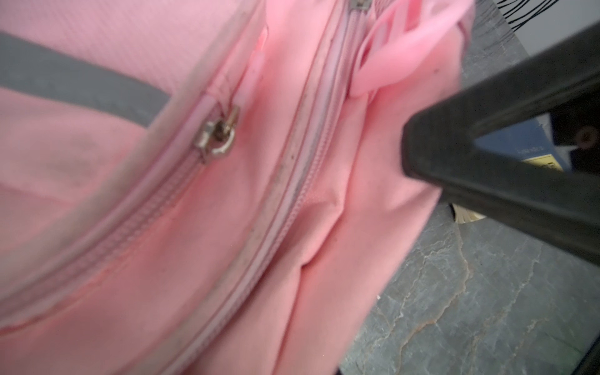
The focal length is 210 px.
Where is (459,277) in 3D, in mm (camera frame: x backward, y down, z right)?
(-179, 69, 139)

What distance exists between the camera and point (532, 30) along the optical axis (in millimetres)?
365

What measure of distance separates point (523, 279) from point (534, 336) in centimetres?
4.4

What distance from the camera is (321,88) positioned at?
8.1 centimetres

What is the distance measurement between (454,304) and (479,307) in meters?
0.027

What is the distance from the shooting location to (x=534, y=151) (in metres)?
0.238

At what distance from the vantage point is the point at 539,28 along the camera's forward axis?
14.12 inches

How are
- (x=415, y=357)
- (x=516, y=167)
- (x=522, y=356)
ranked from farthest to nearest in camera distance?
1. (x=522, y=356)
2. (x=415, y=357)
3. (x=516, y=167)

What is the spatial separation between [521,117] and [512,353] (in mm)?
221

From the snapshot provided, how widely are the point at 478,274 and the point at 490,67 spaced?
277 mm

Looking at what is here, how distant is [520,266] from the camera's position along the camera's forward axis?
0.661 ft

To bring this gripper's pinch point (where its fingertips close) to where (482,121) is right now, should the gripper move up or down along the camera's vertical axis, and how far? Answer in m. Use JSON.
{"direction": "up", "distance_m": 0.067}

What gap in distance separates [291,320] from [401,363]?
0.130 metres

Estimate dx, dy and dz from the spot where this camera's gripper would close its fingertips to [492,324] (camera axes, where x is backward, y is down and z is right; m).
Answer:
(-0.081, 0.054, 0.163)

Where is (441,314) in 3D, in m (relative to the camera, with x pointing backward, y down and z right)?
(-0.165, 0.092, 0.113)

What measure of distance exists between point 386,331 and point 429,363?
40 millimetres

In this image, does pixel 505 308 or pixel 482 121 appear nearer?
pixel 482 121

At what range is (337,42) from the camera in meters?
0.086

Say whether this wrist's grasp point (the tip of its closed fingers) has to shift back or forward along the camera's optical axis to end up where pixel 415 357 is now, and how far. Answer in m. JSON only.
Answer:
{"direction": "forward", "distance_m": 0.056}

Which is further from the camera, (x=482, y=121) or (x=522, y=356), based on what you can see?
(x=522, y=356)

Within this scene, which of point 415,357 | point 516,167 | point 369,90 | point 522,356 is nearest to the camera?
point 516,167

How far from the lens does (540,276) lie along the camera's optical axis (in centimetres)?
20.5

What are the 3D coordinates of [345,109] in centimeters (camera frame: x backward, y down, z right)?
(-8.6, -3.1, 1.9)

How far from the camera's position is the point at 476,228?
200 millimetres

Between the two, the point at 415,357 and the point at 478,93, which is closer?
the point at 478,93

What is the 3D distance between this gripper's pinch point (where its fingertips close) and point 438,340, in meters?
0.136

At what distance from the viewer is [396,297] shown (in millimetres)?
158
